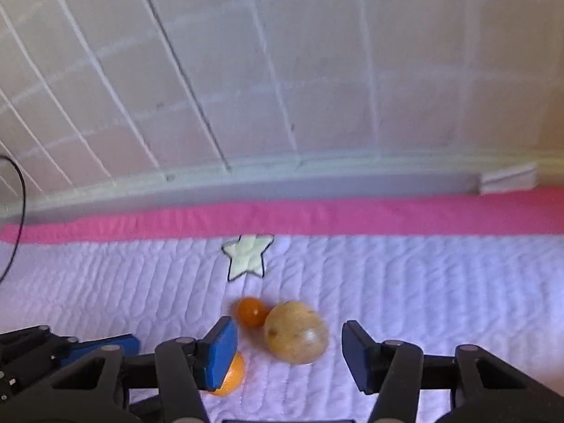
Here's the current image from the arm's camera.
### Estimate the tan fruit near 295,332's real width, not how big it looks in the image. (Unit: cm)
~4.1 cm

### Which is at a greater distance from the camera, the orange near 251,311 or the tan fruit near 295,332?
The orange

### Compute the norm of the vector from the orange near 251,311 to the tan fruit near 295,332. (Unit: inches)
~1.9 in

